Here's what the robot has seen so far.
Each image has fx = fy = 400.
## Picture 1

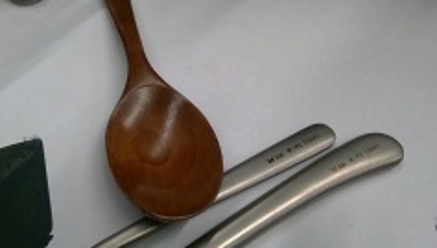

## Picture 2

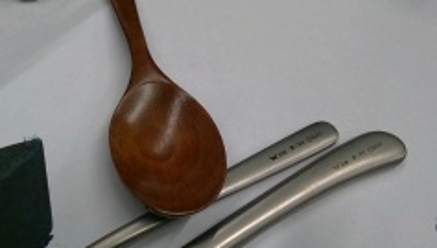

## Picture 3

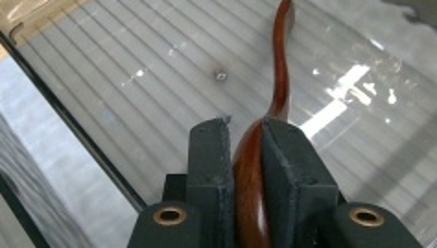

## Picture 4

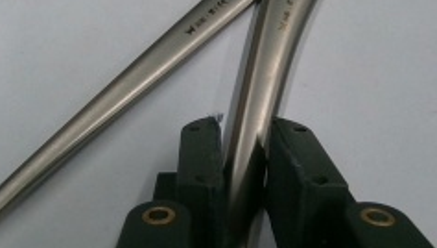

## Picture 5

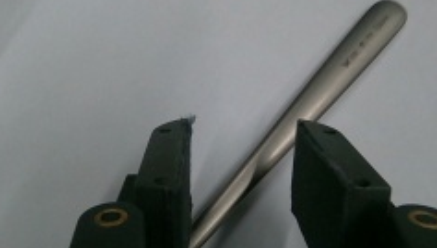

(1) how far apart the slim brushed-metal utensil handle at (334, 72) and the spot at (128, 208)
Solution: About 3.6 in.
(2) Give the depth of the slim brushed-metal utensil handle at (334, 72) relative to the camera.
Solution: About 5.3 in.
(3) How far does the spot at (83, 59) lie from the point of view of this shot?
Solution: About 5.3 in.
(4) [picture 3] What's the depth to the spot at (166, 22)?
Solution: About 9.7 in.
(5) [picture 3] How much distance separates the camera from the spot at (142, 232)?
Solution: About 2.6 in.
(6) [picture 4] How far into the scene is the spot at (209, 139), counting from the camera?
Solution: About 3.5 in.
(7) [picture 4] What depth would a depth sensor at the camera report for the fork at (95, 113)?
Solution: About 4.6 in.
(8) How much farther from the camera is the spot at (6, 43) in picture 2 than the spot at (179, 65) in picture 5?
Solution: 2.2 in.
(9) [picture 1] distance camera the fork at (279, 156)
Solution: About 6.6 in.
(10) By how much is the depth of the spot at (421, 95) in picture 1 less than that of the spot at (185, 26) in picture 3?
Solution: 1.3 in.
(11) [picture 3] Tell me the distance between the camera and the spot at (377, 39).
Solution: About 8.7 in.
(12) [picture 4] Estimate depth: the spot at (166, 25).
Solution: About 5.3 in.
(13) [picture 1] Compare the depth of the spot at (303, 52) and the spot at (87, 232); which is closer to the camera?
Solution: The spot at (87, 232).
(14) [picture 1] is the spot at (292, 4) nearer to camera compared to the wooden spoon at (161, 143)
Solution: No.
